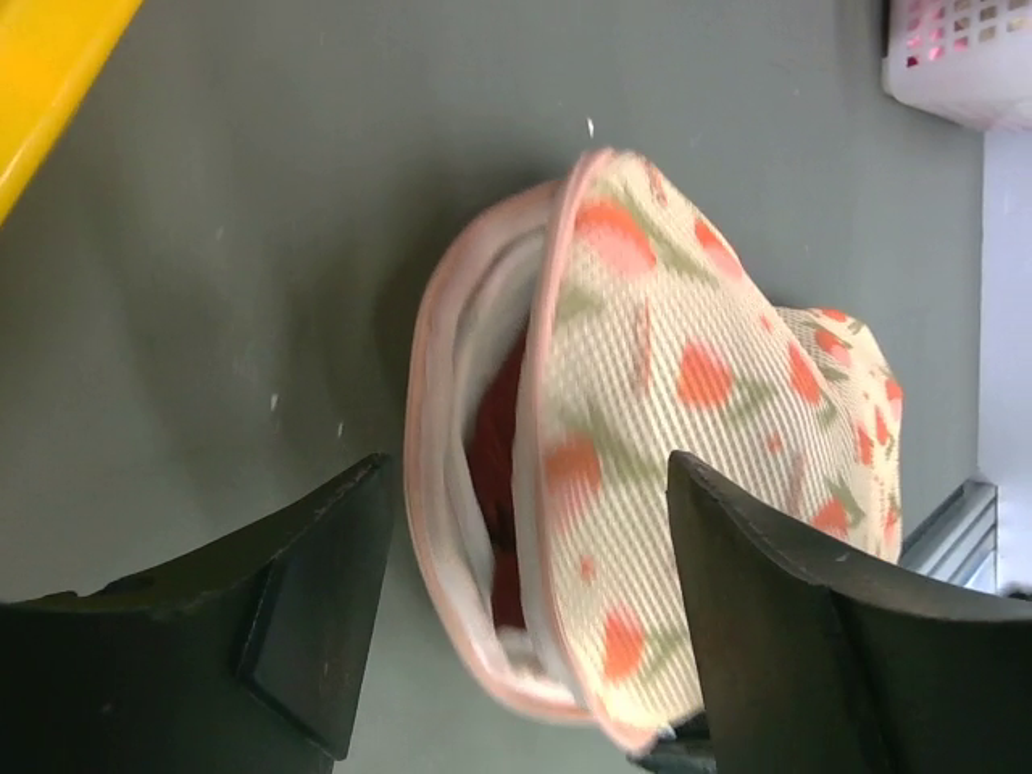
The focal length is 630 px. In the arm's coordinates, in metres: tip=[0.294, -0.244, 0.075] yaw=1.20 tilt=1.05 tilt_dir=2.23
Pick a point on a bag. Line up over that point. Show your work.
Bag: pixel (657, 353)
Where the gripper would land: (525, 468)
Error right in the picture ≈ 0.039 m
Error up in the picture ≈ 0.028 m
Picture right, in the arm's axes = (cos(yaw), sin(yaw)) = (cos(1.20), sin(1.20)) = (0.362, 0.932)
Picture up, in the arm's axes = (-sin(yaw), cos(yaw)) = (-0.932, 0.362)
Move = error right · picture right + error up · picture up = 0.039 · (0.362, 0.932) + 0.028 · (-0.932, 0.362) = (-0.012, 0.046) m
New position = tip + move = (0.294, -0.244) + (-0.012, 0.046) = (0.282, -0.198) m
Length of the move = √((-0.012)² + 0.046²) = 0.048 m
Lined up to begin with (within 0.02 m)? 0.048 ≥ 0.02, so no
